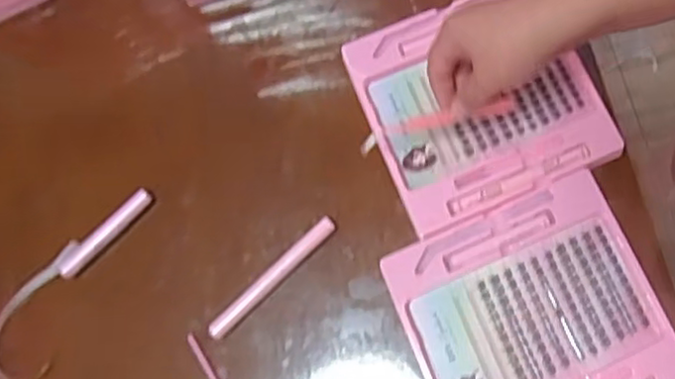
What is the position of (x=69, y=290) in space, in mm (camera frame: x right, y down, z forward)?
(-206, 78, 623)

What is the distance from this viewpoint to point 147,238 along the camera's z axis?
0.625 m

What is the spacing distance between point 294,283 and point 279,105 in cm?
22.1

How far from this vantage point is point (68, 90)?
0.726 m

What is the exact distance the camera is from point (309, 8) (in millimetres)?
706

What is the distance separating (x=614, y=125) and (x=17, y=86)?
0.558m

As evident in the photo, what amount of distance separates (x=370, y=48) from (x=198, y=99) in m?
0.209

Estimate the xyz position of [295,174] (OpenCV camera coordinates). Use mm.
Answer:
(-32, -15, 628)

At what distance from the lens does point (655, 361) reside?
20.03 inches

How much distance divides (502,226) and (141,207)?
0.303 metres

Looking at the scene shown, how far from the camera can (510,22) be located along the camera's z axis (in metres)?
0.436

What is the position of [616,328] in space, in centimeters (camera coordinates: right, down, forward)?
(22.5, 11.3, 53.1)

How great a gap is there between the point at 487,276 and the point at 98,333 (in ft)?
1.024

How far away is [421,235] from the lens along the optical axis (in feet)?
1.863

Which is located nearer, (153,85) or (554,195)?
(554,195)

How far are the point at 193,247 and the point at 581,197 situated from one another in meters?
0.329

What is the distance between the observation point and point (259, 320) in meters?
0.595

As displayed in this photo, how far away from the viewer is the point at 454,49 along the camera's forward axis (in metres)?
0.498

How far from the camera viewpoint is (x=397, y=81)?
24.37 inches
